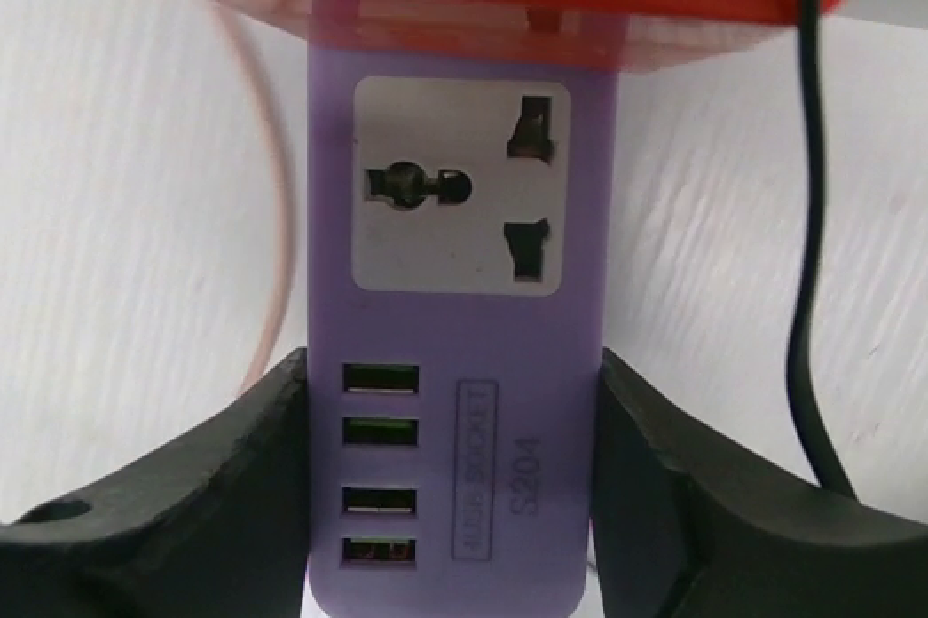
From the plug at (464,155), which vertical direction in the image leads to the purple USB strip? Select up or down.
A) down
B) up
A
From this view, does the plug appear wider than 80 mm?
A) No
B) Yes
A
